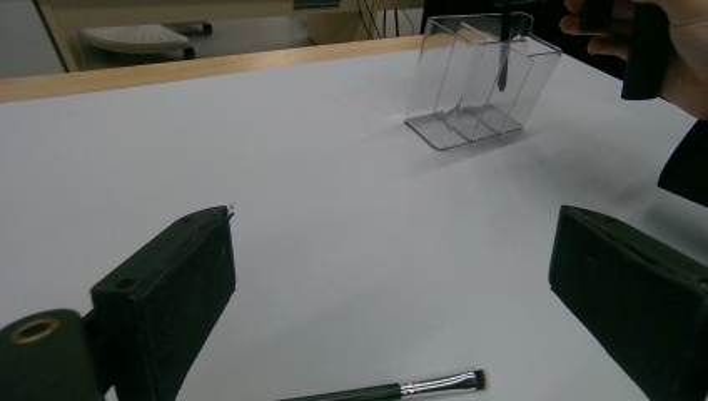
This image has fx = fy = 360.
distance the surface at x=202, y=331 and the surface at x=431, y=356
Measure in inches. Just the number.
5.8
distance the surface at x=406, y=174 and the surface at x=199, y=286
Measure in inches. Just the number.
9.7
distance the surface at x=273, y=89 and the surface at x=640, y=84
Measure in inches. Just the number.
13.0
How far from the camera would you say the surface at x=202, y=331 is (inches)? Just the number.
3.1
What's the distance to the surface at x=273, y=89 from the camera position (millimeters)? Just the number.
387
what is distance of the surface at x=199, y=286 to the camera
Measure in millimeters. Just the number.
76
